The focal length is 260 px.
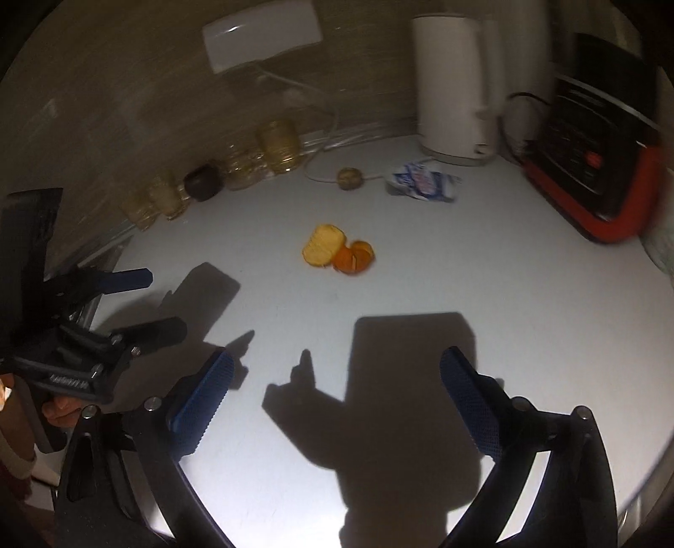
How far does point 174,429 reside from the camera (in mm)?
59

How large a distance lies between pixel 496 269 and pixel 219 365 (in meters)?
0.248

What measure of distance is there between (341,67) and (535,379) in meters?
0.539

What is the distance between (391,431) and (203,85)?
1.866 feet

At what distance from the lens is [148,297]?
1.000 feet

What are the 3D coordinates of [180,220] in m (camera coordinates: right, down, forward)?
(-0.304, -0.110, 0.432)

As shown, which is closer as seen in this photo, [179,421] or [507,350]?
[179,421]

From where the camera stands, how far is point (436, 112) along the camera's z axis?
320mm

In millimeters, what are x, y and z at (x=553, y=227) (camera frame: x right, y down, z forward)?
(275, -63, 239)

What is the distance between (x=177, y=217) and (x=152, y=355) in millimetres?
315

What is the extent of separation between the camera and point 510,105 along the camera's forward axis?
28.2cm

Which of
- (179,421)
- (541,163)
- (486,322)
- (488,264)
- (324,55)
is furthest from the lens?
(324,55)

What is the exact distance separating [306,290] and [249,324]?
6.6 cm

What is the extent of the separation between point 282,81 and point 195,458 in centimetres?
55.5

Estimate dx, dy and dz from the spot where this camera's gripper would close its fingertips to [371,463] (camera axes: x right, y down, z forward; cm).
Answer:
(2.3, 9.1, 1.5)

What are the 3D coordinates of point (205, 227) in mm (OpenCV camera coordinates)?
(-216, -82, 385)

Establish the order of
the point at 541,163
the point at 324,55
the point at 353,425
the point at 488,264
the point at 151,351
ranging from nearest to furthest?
1. the point at 151,351
2. the point at 353,425
3. the point at 488,264
4. the point at 541,163
5. the point at 324,55

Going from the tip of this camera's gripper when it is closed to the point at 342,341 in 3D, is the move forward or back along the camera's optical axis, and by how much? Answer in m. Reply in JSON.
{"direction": "forward", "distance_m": 0.083}

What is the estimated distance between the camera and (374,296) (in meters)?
0.235

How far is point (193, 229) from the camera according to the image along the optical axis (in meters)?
0.394

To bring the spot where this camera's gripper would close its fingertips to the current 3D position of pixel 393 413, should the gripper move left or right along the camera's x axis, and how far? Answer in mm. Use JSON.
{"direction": "right", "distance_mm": 40}

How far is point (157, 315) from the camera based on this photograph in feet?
0.908

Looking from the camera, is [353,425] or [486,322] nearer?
[353,425]

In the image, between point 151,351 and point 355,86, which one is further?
point 355,86

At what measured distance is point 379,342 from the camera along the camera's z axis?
20.5 cm

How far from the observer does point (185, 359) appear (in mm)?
227

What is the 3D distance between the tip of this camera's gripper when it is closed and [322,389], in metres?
0.079
